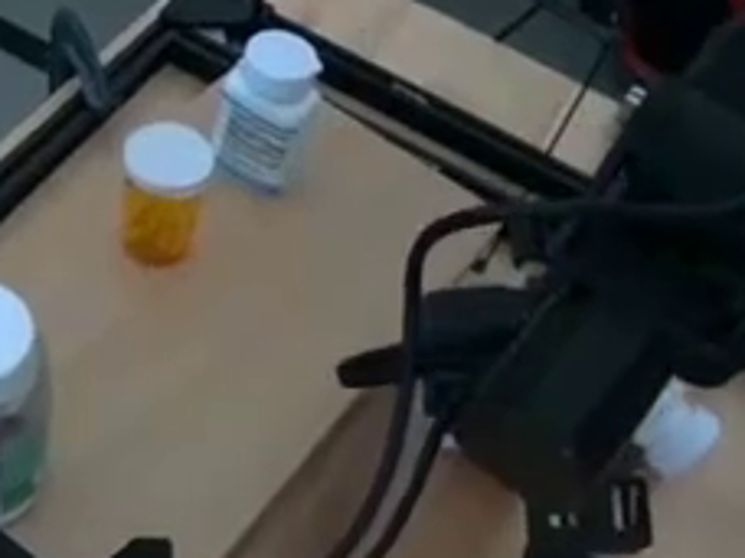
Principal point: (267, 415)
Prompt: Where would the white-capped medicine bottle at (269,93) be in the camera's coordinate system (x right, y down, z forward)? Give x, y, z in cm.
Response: 0.3, -17.3, 57.0

